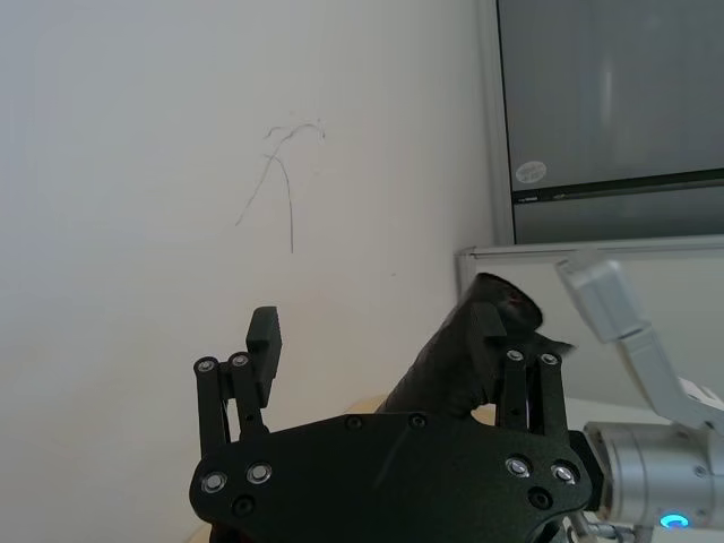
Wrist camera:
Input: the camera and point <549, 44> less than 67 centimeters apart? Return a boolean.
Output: False
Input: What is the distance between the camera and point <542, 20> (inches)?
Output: 43.3 inches
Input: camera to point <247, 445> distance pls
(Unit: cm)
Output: 11.2 centimeters
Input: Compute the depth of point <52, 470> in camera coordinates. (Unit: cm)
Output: 30.2 centimeters
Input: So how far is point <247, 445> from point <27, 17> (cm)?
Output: 32.2 centimeters
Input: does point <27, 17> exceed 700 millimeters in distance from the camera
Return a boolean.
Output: False
